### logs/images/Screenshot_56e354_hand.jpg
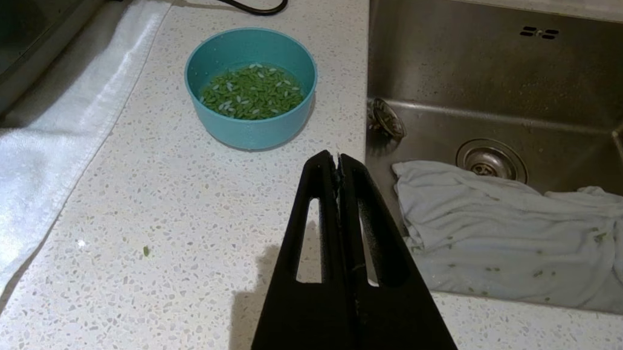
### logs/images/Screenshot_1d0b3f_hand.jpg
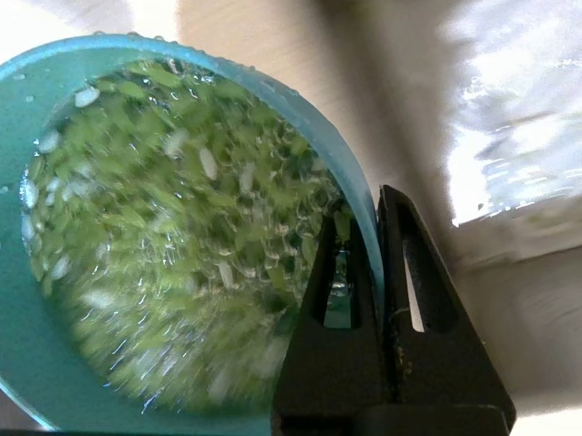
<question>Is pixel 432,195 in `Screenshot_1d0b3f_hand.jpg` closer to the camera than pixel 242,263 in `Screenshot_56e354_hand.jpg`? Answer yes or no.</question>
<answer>no</answer>
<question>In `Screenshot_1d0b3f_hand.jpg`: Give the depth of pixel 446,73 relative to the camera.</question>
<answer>38.6 cm</answer>
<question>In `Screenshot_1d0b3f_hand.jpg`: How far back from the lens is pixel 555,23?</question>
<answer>35.2 cm</answer>
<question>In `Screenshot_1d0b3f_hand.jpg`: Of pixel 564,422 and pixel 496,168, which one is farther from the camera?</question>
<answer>pixel 496,168</answer>
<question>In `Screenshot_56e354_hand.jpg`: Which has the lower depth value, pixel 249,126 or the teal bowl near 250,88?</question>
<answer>pixel 249,126</answer>
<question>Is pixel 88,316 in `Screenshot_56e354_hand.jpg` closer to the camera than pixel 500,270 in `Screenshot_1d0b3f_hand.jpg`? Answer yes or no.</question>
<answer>yes</answer>
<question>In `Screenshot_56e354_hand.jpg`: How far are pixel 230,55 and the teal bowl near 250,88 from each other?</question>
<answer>3.4 cm</answer>
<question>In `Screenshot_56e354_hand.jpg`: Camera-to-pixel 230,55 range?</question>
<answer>34.4 cm</answer>
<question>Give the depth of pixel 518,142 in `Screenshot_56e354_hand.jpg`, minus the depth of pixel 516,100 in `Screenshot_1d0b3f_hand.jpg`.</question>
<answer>22.2 cm</answer>
